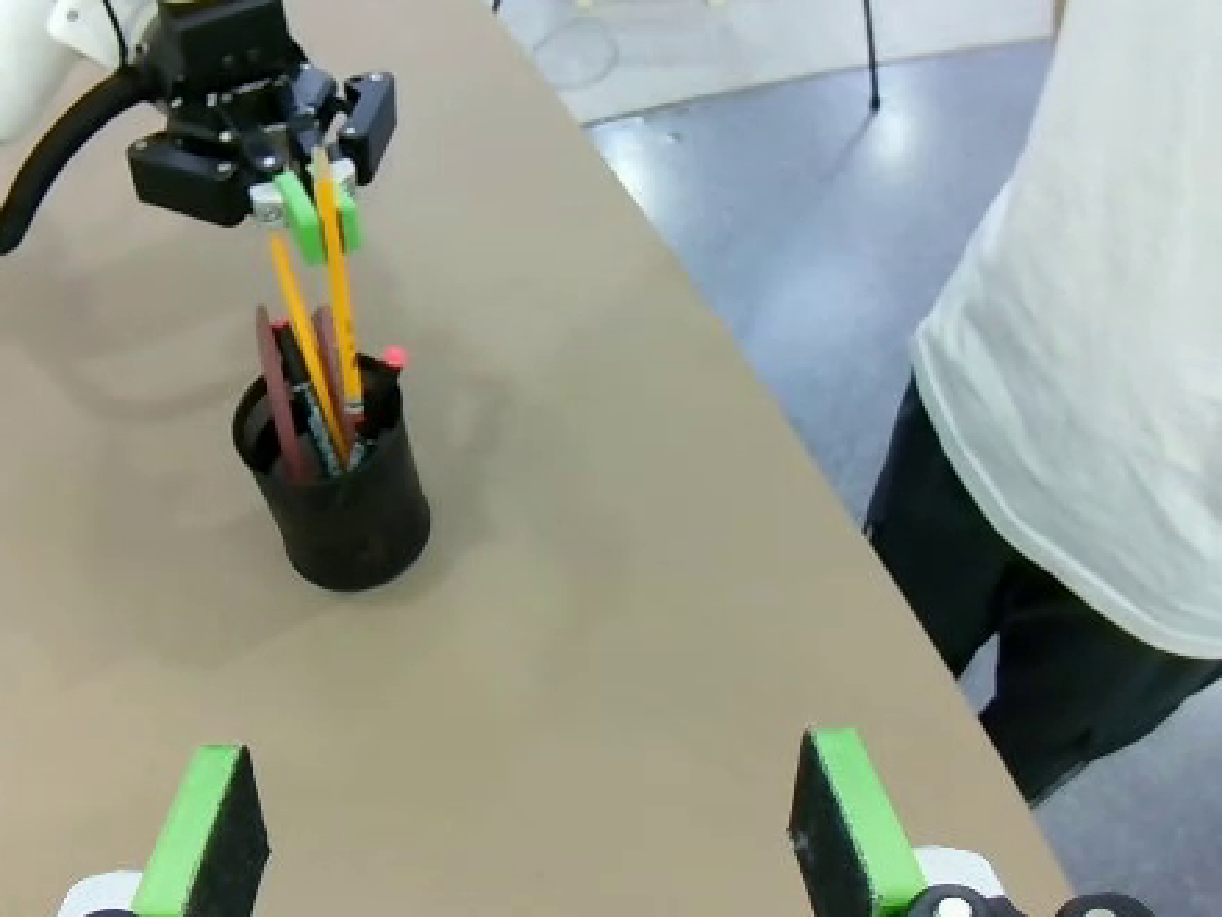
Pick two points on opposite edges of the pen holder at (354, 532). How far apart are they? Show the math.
Real span ≈ 7.4 cm
Edge pixels: (264, 496), (413, 460)
Span in the image = √((413 - 264)² + (496 - 460)²) = 153 px
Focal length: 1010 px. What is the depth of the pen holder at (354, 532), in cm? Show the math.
Distance from the camera = focal length × real span / span in the image = 1010 × 7.4 / 153 = 48.8 cm
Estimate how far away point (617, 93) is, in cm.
240.0
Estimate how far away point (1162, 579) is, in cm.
53.1
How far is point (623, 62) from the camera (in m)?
2.477
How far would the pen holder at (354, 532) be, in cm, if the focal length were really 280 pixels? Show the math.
Distance from the camera = focal length × real span / span in the image = 280 × 7.4 / 153 = 13.5 cm
